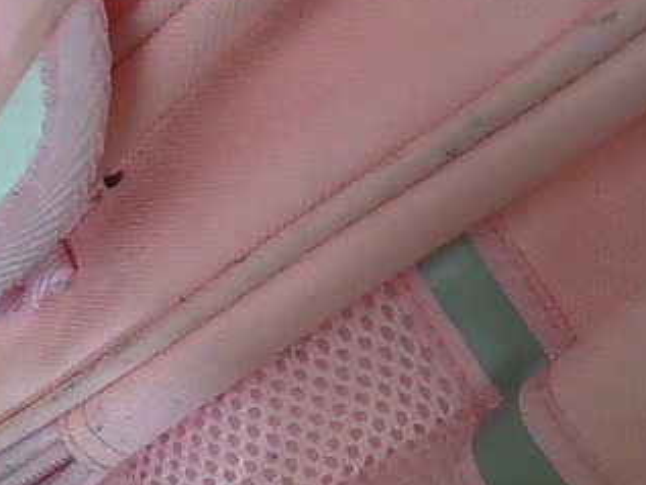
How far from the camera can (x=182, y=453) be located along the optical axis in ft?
0.427

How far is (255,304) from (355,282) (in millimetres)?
15

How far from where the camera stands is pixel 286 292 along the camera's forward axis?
107 mm

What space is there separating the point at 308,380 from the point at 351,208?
0.105 ft

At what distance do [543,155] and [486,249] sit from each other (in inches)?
0.68

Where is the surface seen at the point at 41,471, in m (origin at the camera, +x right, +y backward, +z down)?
(-0.049, -0.139, 0.040)

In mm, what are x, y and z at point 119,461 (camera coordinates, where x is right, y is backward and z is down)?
(-34, -133, 37)

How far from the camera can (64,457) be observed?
0.440ft

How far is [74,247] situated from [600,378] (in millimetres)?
77

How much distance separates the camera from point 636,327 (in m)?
0.094

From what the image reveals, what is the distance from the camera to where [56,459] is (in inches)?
5.30

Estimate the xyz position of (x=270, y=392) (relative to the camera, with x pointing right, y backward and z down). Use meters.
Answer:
(-0.008, -0.122, 0.023)

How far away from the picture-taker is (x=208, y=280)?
110 millimetres

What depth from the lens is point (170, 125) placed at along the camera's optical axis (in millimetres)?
108

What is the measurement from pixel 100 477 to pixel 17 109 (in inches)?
2.78

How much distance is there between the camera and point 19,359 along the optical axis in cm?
13.0

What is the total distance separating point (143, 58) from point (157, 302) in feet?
0.114

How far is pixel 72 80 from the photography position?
95 mm
